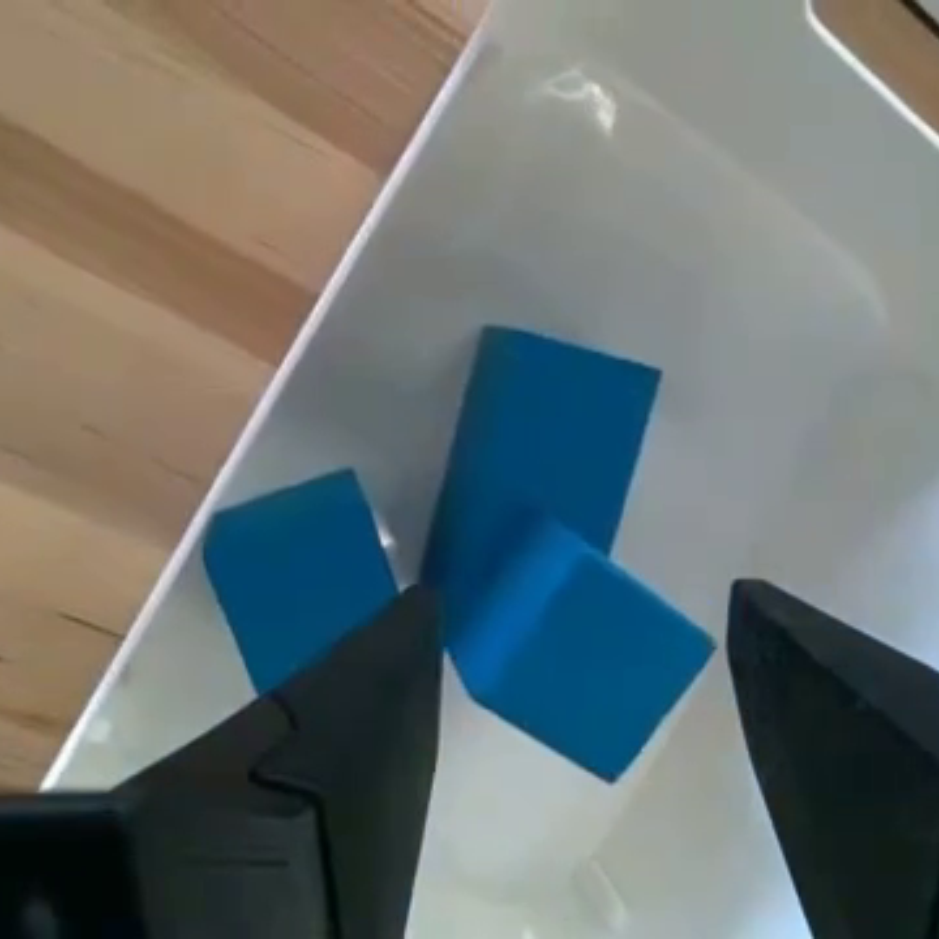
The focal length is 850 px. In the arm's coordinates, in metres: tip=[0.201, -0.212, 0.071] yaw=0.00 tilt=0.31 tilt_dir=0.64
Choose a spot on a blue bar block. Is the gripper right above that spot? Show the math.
Blue bar block: at (293, 546)
Going straight down, the gripper lands at: (498, 520)
Gap right in the picture ≈ -0.039 m
Gap up in the picture ≈ -0.003 m
Picture right, in the arm's axes = (cos(yaw), sin(yaw)) = (cos(0.00), sin(0.00)) = (1.000, 0.000)
Picture up, in the arm's axes = (-sin(yaw), cos(yaw)) = (0.000, 1.000)
Move = gap right × picture right + gap up × picture up = -0.039 × (1.000, 0.000) + (-0.003) × (0.000, 1.000) = (-0.039, -0.003) m
New position = tip + move = (0.201, -0.212) + (-0.039, -0.003) = (0.162, -0.215) m
Length of the move = √((-0.039)² + (-0.003)²) = 0.039 m
Lined up (within 0.02 m)? 0.039 ≥ 0.02, so no
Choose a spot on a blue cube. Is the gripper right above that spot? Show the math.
Blue cube: at (559, 400)
Going straight down, the gripper lands at: (498, 520)
Gap right in the picture ≈ 0.012 m
Gap up in the picture ≈ 0.022 m
Picture right, in the arm's axes = (cos(yaw), sin(yaw)) = (cos(0.00), sin(0.00)) = (1.000, 0.000)
Picture up, in the arm's axes = (-sin(yaw), cos(yaw)) = (0.000, 1.000)
Move = gap right × picture right + gap up × picture up = 0.012 × (1.000, 0.000) + 0.022 × (0.000, 1.000) = (0.012, 0.022) m
New position = tip + move = (0.201, -0.212) + (0.012, 0.022) = (0.213, -0.190) m
Length of the move = √(0.012² + 0.022²) = 0.025 m
Lined up (within 0.02 m)? 0.025 ≥ 0.02, so no
